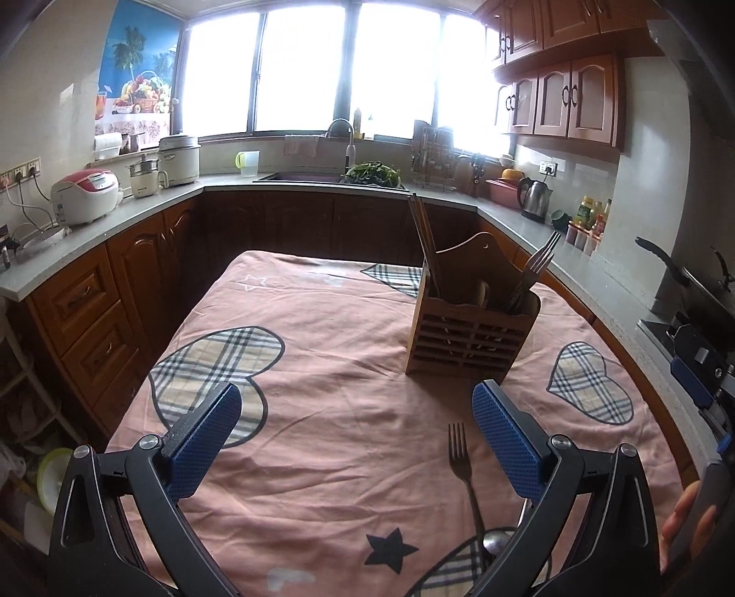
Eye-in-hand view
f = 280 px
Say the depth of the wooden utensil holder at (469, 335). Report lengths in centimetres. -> The wooden utensil holder at (469, 335) sits about 31.7 cm away.
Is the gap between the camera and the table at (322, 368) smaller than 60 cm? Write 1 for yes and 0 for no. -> 1
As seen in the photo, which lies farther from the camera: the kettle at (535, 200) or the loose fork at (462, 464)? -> the kettle
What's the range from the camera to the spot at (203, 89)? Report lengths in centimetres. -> Around 152.6 cm.
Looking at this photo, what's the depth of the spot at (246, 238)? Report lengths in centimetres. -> Around 140.7 cm.
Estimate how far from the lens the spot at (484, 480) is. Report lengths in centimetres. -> Maybe 22.5 cm.
